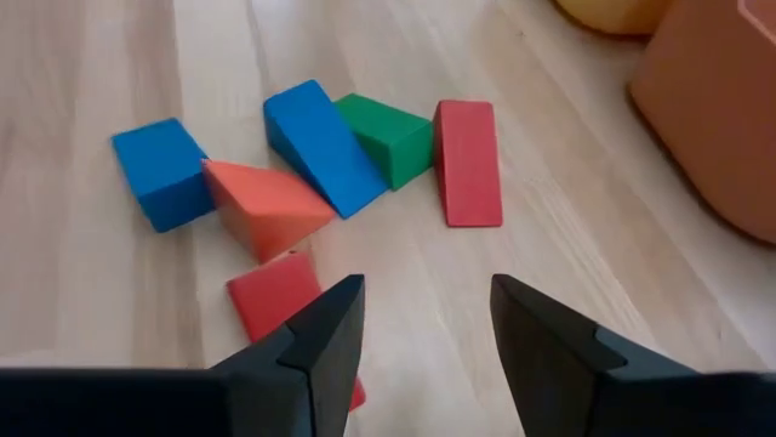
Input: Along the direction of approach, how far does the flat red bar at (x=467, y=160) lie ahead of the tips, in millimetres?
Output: Looks like 96 millimetres.
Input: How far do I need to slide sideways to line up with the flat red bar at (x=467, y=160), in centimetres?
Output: Close to 2.6 centimetres right.
